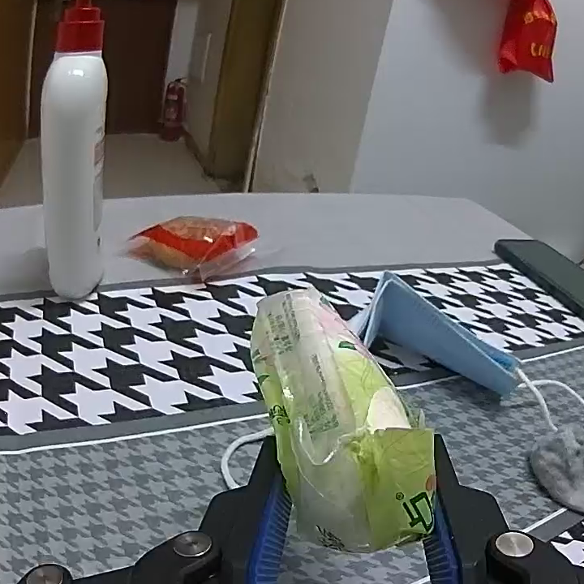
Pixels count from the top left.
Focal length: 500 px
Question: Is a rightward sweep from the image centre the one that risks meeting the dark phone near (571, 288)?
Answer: yes

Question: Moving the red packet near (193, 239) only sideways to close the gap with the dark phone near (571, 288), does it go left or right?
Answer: right

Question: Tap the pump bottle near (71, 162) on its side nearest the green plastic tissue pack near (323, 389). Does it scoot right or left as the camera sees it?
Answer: left

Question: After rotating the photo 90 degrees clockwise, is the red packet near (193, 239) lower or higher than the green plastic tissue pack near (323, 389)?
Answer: higher

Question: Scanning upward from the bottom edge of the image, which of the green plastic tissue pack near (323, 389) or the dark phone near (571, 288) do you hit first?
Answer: the green plastic tissue pack

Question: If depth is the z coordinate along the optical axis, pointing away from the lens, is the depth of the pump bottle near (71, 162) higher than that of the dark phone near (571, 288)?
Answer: no

